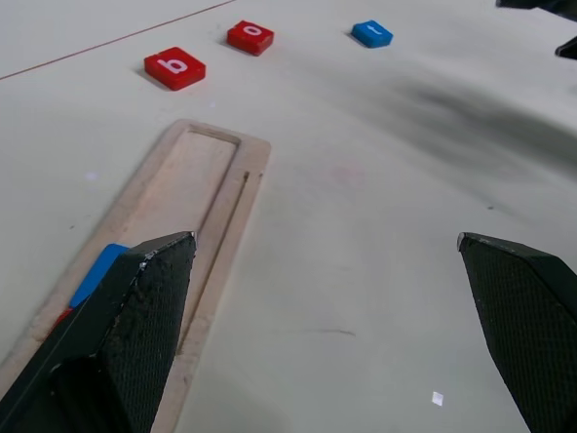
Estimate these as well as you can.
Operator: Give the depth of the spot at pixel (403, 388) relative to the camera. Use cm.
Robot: I'd estimate 15.0 centimeters.
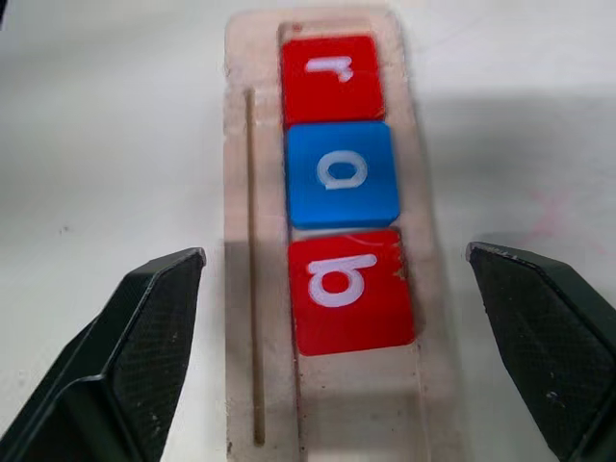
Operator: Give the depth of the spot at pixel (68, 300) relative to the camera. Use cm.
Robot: I'd estimate 11.9 centimeters.
